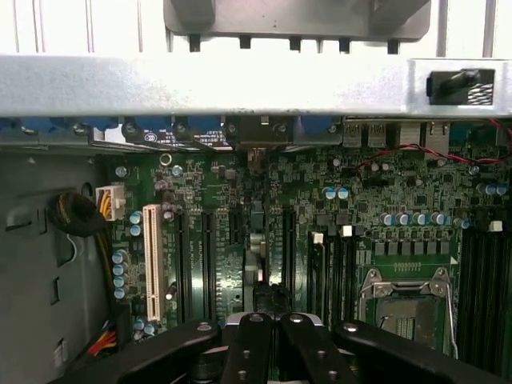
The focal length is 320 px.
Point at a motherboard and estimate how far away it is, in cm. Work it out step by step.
Location: (370, 232)
Edge pixels: (113, 242), (506, 242)
Span in pixels = 506 - 113 = 393 px
Real span ≈ 30.7 cm
Depth = focal length · real span / span in pixels = 320 · 30.7 / 393 = 25.0 cm
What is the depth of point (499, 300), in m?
0.251
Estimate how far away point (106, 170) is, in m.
0.235
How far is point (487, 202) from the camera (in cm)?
24.6
